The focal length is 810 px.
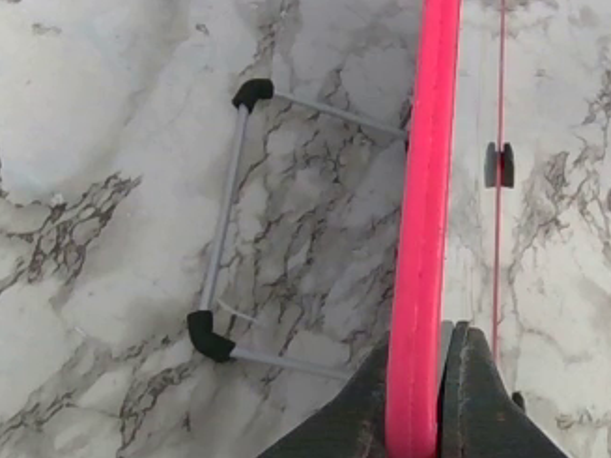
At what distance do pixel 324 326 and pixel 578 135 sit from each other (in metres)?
0.279

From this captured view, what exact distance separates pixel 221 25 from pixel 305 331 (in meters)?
0.177

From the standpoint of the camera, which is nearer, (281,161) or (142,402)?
(142,402)

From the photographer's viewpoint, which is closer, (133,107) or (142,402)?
(142,402)

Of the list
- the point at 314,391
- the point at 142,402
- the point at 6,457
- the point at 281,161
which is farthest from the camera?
the point at 281,161

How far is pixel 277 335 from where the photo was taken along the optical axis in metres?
0.387

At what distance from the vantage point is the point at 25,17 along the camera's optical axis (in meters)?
0.404

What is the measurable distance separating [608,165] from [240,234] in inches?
12.12

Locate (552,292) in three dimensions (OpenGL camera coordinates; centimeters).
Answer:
(15.3, -4.0, -48.4)

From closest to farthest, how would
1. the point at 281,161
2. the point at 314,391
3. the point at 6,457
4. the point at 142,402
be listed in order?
the point at 6,457, the point at 142,402, the point at 314,391, the point at 281,161

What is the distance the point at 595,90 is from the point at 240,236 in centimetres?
34.7

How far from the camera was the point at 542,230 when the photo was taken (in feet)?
1.652

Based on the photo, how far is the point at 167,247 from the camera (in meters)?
0.382

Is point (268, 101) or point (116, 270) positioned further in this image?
point (268, 101)

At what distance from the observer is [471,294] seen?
1.472ft

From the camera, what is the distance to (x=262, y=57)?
1.509 ft

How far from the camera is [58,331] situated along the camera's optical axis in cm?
34.5

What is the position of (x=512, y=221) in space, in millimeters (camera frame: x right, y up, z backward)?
(130, 5, -494)

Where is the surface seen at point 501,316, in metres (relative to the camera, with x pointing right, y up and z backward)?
(0.114, -0.051, -0.456)

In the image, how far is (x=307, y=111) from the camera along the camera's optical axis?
457 mm

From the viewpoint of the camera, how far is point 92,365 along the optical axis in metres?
0.345

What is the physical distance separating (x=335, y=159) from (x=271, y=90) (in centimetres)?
5.0
